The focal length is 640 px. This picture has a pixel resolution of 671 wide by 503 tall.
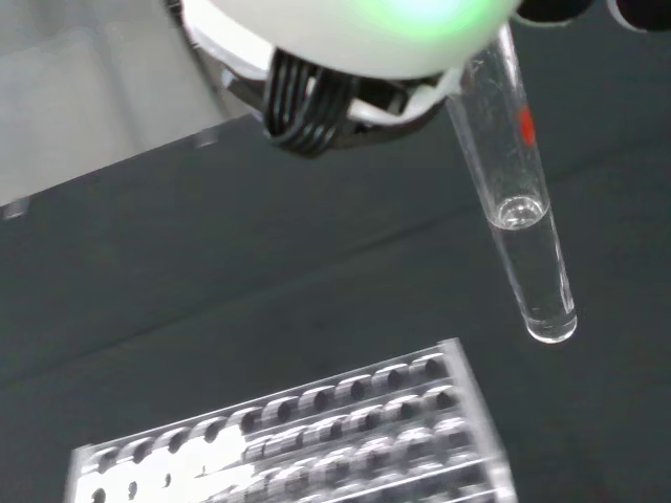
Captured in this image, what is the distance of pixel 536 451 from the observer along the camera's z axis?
408 mm

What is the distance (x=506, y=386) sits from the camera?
0.45 m

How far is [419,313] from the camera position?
51.5 centimetres

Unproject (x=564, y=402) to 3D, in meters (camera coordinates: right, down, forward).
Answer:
(0.149, 0.100, 0.427)

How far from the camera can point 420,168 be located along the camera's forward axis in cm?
65.6

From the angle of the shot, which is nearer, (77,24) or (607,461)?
(607,461)

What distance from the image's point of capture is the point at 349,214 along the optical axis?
0.63 m

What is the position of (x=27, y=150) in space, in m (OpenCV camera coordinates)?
(-0.732, -0.241, 1.524)

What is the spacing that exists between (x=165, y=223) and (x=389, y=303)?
0.30 meters

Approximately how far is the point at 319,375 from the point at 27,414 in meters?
0.26

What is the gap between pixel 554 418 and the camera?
16.58 inches

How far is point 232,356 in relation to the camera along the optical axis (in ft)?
1.76

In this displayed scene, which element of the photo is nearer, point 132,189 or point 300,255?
point 300,255

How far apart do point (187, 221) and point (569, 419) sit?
0.44 m

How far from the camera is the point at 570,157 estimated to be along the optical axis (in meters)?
0.61

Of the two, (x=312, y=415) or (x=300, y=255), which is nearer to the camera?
(x=312, y=415)

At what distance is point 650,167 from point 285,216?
1.125 feet
